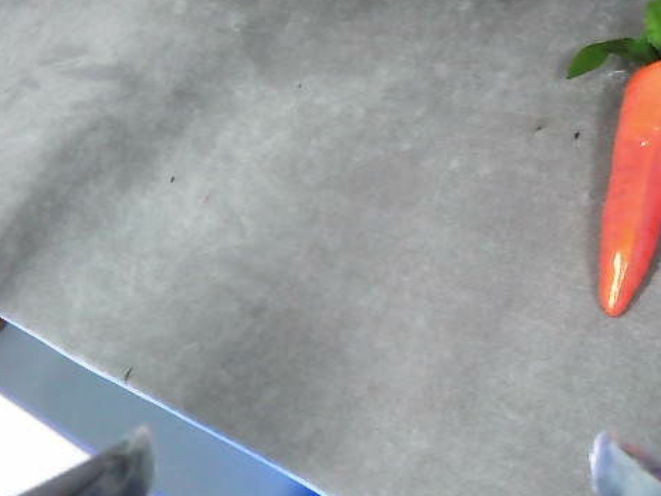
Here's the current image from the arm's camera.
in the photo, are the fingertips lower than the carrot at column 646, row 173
Yes.
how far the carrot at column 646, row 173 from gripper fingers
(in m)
About 0.263 meters straight-line.
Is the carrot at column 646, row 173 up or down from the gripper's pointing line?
Shift up.
